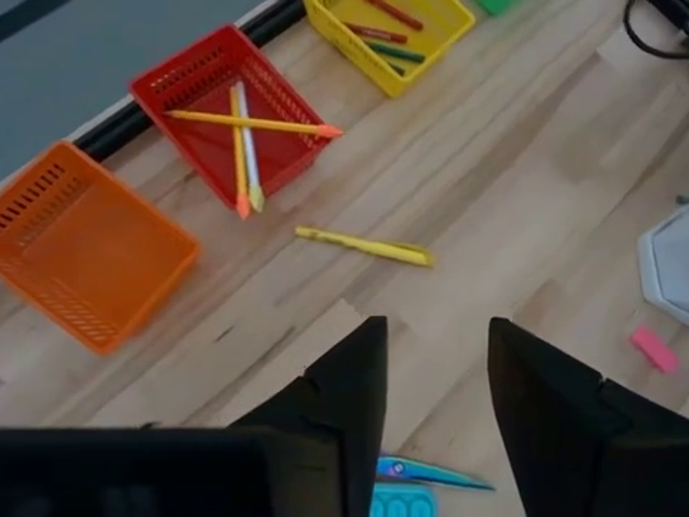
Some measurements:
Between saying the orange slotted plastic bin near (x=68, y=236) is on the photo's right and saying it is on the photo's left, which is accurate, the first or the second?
The second.
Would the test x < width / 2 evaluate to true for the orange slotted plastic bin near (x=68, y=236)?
Yes.
